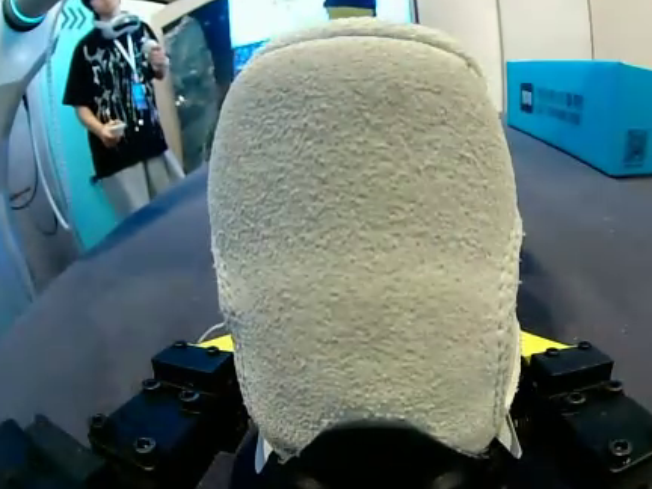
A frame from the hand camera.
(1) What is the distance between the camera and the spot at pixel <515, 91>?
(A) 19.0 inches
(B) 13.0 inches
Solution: (A) 19.0 inches
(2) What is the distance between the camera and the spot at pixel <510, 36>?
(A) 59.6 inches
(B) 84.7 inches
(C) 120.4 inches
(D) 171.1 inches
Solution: (A) 59.6 inches
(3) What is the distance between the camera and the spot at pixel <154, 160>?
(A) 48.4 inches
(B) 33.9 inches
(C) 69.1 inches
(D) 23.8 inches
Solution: (A) 48.4 inches
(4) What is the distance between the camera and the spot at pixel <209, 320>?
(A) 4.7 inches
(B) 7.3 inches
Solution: (B) 7.3 inches
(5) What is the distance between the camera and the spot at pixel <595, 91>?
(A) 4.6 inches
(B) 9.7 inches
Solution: (B) 9.7 inches
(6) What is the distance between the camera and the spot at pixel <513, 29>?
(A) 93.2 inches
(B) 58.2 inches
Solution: (B) 58.2 inches
